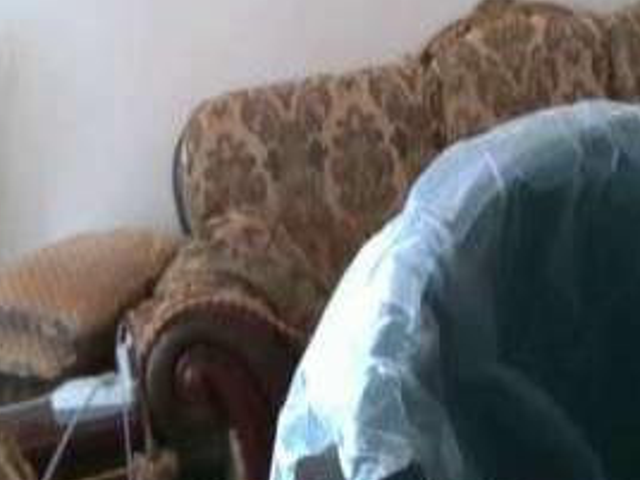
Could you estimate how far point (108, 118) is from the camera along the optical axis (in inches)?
95.84

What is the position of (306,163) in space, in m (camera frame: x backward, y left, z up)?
(-2.200, 0.037, 0.165)

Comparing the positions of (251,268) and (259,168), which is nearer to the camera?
(251,268)

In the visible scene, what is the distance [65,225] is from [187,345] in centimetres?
100.5

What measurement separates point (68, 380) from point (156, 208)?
25.61 inches

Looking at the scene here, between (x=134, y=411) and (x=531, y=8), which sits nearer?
(x=134, y=411)

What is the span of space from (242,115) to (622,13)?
119.1cm

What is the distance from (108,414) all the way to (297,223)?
699mm

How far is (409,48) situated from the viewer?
100.09 inches

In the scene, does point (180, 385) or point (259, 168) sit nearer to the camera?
point (180, 385)

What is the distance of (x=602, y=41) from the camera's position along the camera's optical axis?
7.686 feet

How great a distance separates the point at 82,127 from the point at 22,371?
67.7 cm

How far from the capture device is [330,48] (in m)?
2.503

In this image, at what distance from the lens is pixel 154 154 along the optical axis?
2.460m

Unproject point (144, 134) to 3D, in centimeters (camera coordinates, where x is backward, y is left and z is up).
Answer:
(-245.2, 55.5, 25.2)

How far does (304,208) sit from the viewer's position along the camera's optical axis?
218.7 centimetres

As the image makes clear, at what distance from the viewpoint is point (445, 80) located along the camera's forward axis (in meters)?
2.300

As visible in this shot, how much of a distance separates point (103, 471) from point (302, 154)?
2.838 ft

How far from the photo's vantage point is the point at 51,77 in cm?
240.2

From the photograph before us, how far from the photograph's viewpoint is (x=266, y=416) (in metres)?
1.630

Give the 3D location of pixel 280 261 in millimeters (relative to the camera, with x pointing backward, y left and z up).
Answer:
(-1796, 90, -35)
